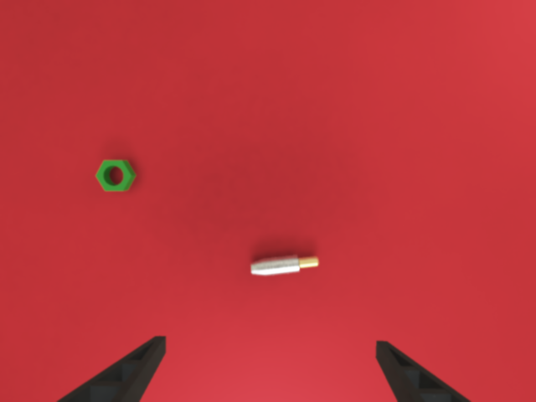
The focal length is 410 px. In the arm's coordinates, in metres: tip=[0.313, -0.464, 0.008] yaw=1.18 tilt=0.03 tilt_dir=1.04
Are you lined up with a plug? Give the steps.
Plug: pixel (282, 265)
Spot straight below the gripper: (266, 282)
Gap right in the image ≈ 0.008 m
Gap up in the image ≈ 0.012 m
Image right, in the arm's axes = (cos(yaw), sin(yaw)) = (cos(1.18), sin(1.18)) = (0.381, 0.925)
Image up, in the arm's axes = (-sin(yaw), cos(yaw)) = (-0.925, 0.381)
Move = gap right × image right + gap up × image up = 0.008 × (0.381, 0.925) + 0.012 × (-0.925, 0.381) = (-0.008, 0.012) m
Goal = tip + move = (0.313, -0.464) + (-0.008, 0.012) = (0.305, -0.452) m
Length of the move = √((-0.008)² + 0.012²) = 0.014 m
Lined up (within 0.02 m)? 0.014 < 0.02, so yes
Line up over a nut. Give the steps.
Nut: pixel (105, 175)
Spot straight below the gripper: (266, 282)
Gap right in the image ≈ -0.087 m
Gap up in the image ≈ 0.058 m
Image right, in the arm's axes = (cos(yaw), sin(yaw)) = (cos(1.18), sin(1.18)) = (0.381, 0.925)
Image up, in the arm's axes = (-sin(yaw), cos(yaw)) = (-0.925, 0.381)
Move = gap right × image right + gap up × image up = -0.087 × (0.381, 0.925) + 0.058 × (-0.925, 0.381) = (-0.087, -0.058) m
Goal = tip + move = (0.313, -0.464) + (-0.087, -0.058) = (0.226, -0.522) m
Length of the move = √((-0.087)² + (-0.058)²) = 0.105 m
Lined up before the move (within 0.02 m)? 0.105 ≥ 0.02, so no
